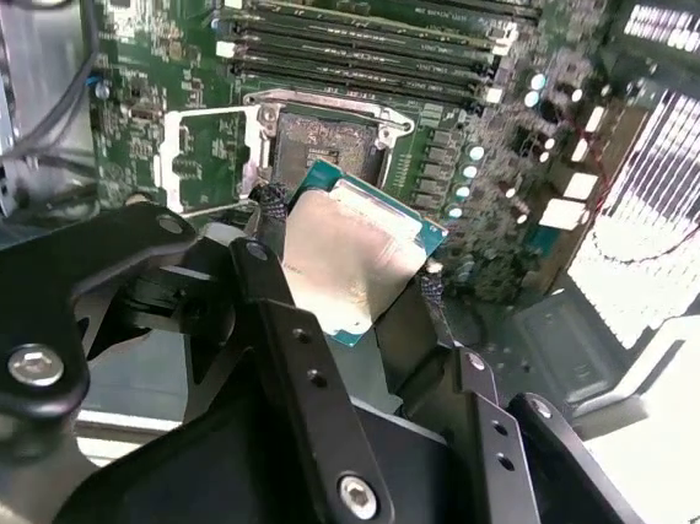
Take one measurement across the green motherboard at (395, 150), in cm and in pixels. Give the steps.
Actual size ≈ 29.2 cm
Edges: (96, 150), (565, 150)
Size in pixels = 565 - 96 = 469 px
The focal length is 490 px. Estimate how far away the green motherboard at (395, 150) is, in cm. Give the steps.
Depth = focal length * actual size / size in pixels = 490 * 29.2 / 469 = 30.5 cm
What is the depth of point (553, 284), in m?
0.318
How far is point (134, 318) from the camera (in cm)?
10.1
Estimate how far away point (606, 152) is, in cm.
28.0
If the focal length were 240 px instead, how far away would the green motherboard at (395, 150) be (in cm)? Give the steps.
Depth = focal length * actual size / size in pixels = 240 * 29.2 / 469 = 14.9 cm
